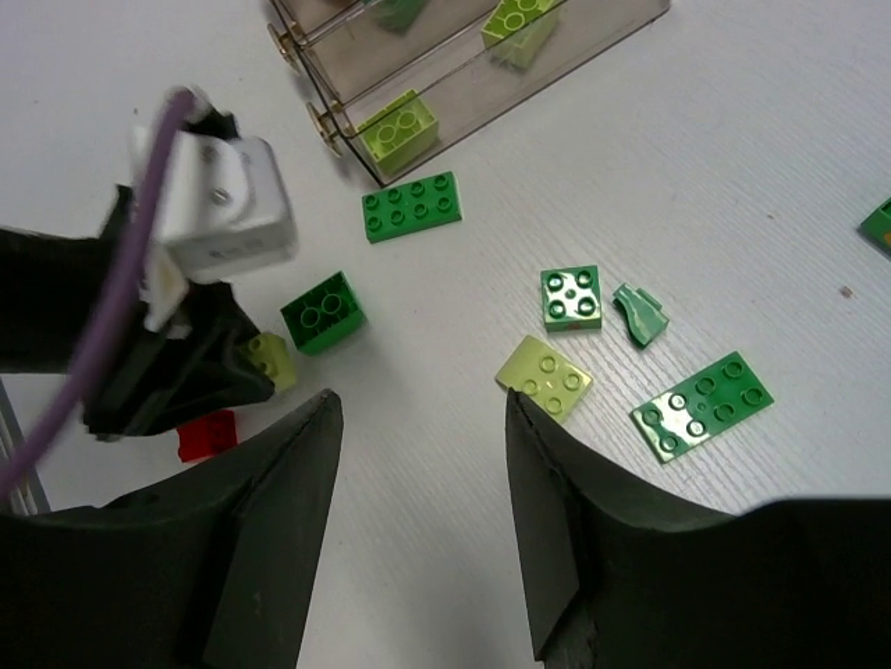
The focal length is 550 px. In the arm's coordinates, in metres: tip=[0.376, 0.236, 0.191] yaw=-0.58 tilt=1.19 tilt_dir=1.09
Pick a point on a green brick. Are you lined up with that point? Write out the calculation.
Green brick: at (726, 393)
Spot straight below the gripper: (509, 456)
Error right in the picture ~ 0.115 m
Error up in the picture ~ 0.029 m
Picture right, in the arm's axes = (cos(yaw), sin(yaw)) = (cos(-0.58), sin(-0.58)) = (0.836, -0.548)
Picture up, in the arm's axes = (-sin(yaw), cos(yaw)) = (0.548, 0.836)
Move = error right * picture right + error up * picture up = 0.115 * (0.836, -0.548) + 0.029 * (0.548, 0.836) = (0.112, -0.039) m
New position = tip + move = (0.376, 0.236) + (0.112, -0.039) = (0.488, 0.197) m
Distance to move = sqrt(0.112**2 + (-0.039)**2) = 0.119 m
Lined up (within 0.02 m)? 0.119 >= 0.02, so no
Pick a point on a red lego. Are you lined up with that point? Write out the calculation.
Red lego: at (209, 435)
Spot straight below the gripper: (509, 456)
Error right in the picture ~ -0.182 m
Error up in the picture ~ 0.013 m
Picture right, in the arm's axes = (cos(yaw), sin(yaw)) = (cos(-0.58), sin(-0.58)) = (0.836, -0.548)
Picture up, in the arm's axes = (-sin(yaw), cos(yaw)) = (0.548, 0.836)
Move = error right * picture right + error up * picture up = -0.182 * (0.836, -0.548) + 0.013 * (0.548, 0.836) = (-0.145, 0.111) m
New position = tip + move = (0.376, 0.236) + (-0.145, 0.111) = (0.231, 0.347) m
Distance to move = sqrt((-0.145)**2 + 0.111**2) = 0.183 m
Lined up (within 0.02 m)? 0.183 >= 0.02, so no
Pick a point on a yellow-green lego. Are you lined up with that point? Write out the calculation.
Yellow-green lego: at (400, 133)
Spot straight below the gripper: (509, 456)
Error right in the picture ~ -0.056 m
Error up in the picture ~ 0.191 m
Picture right, in the arm's axes = (cos(yaw), sin(yaw)) = (cos(-0.58), sin(-0.58)) = (0.836, -0.548)
Picture up, in the arm's axes = (-sin(yaw), cos(yaw)) = (0.548, 0.836)
Move = error right * picture right + error up * picture up = -0.056 * (0.836, -0.548) + 0.191 * (0.548, 0.836) = (0.058, 0.190) m
New position = tip + move = (0.376, 0.236) + (0.058, 0.190) = (0.434, 0.426) m
Distance to move = sqrt(0.058**2 + 0.190**2) = 0.199 m
Lined up (within 0.02 m)? 0.199 >= 0.02, so no
